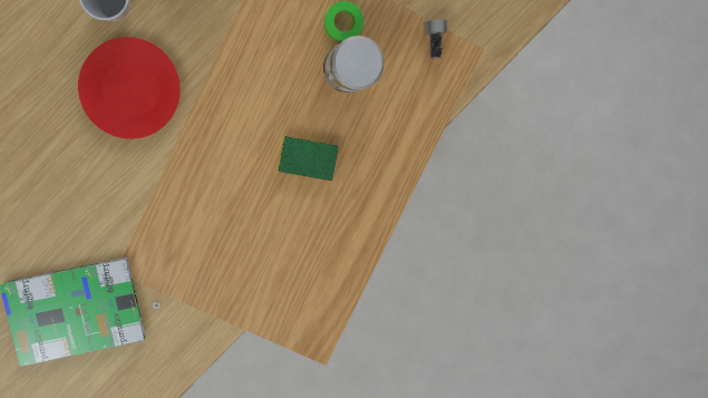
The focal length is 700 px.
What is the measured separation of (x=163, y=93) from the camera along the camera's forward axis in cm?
104.5

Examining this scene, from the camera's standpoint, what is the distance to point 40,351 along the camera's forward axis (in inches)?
41.11

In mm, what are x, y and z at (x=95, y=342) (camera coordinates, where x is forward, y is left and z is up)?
(1057, 400, -223)

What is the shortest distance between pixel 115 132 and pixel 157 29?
0.546ft

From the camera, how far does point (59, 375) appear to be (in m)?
1.073

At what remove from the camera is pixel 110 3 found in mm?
1022

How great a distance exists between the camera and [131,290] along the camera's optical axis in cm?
105.7

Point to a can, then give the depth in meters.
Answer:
(354, 65), 0.986 meters

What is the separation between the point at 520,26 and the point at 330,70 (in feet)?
1.084

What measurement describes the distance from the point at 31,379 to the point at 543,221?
61.33 inches

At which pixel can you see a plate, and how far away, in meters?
(128, 87), 1.039 meters

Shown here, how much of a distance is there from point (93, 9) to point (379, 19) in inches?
16.73

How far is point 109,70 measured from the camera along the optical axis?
40.63 inches

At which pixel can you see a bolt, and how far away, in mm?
[435,35], 1086 mm

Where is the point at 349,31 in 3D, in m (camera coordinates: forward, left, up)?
(1.070, 0.008, 0.253)

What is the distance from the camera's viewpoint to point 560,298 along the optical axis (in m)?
2.209

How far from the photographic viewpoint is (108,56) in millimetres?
1023
